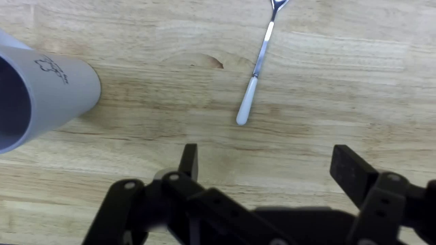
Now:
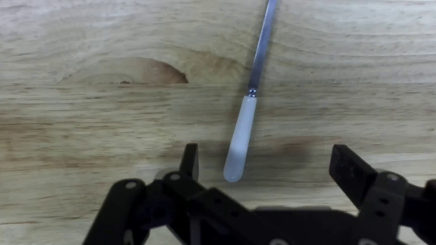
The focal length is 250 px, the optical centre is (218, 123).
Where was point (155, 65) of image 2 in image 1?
[209, 58]
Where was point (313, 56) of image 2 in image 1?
[288, 61]
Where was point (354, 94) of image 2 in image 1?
[309, 83]
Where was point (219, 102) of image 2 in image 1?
[238, 80]
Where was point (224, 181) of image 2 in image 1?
[236, 124]
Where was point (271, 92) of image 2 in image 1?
[265, 77]
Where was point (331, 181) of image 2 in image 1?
[296, 134]
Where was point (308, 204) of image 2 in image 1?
[283, 147]
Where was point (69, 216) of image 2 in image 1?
[147, 138]
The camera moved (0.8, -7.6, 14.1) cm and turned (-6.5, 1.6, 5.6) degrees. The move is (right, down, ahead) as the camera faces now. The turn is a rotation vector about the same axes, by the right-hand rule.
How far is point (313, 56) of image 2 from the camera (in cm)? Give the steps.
In image 1: (288, 61)
Lens distortion: small
Without the rotation = (288, 61) rotated by (6.5, -1.6, -5.6) degrees = (275, 24)
Parallax in x = 275 - 313 = -38 px
Pixels from centre = 275 - 218 = 57 px
Depth = (focal length × move right - pixels from centre × move ahead) / parallax = (250 × 0.8 - 57 × 14.1) / (-38) = (200 - 803.7) / (-38) = -603.7 / (-38) = 15.9 cm
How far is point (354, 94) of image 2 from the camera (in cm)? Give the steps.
In image 1: (309, 83)
Lens distortion: small
Without the rotation = (309, 83) rotated by (6.5, -1.6, -5.6) degrees = (298, 45)
Parallax in x = 298 - 354 = -56 px
Pixels from centre = 298 - 218 = 80 px
Depth = (focal length × move right - pixels from centre × move ahead) / parallax = (250 × 0.8 - 80 × 14.1) / (-56) = (200 - 1128) / (-56) = -928 / (-56) = 16.6 cm
